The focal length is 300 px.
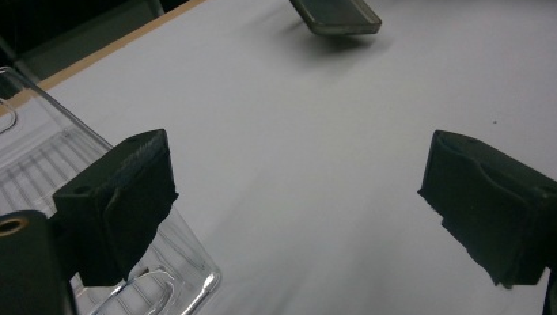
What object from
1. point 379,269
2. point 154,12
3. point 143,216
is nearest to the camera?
point 143,216

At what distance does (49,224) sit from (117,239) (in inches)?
0.54

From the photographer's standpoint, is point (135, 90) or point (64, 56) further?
point (64, 56)

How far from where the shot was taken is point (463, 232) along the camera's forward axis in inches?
3.17

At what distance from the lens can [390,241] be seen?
0.166 m

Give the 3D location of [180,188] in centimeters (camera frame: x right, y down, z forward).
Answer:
(-7.4, 2.3, 22.1)

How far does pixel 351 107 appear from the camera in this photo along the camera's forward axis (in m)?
0.250

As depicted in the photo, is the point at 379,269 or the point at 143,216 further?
the point at 379,269

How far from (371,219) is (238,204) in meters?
0.087

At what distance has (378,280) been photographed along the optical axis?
15.3 cm

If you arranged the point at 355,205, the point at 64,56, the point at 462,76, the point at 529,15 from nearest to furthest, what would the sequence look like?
1. the point at 355,205
2. the point at 462,76
3. the point at 529,15
4. the point at 64,56

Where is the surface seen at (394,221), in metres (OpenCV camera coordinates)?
(0.069, 0.038, 0.174)

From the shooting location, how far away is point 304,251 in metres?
0.171

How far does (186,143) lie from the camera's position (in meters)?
0.254

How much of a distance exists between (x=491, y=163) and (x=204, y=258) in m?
0.148

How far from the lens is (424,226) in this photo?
0.169 m

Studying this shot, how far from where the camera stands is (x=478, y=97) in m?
0.232

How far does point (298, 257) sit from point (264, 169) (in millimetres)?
73

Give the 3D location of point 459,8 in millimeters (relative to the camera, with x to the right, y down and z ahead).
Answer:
(204, -168, 329)

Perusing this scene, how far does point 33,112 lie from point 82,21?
1.806 metres

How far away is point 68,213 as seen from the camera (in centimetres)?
6.3

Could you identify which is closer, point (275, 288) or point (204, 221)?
point (275, 288)

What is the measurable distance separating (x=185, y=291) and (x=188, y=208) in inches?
2.33
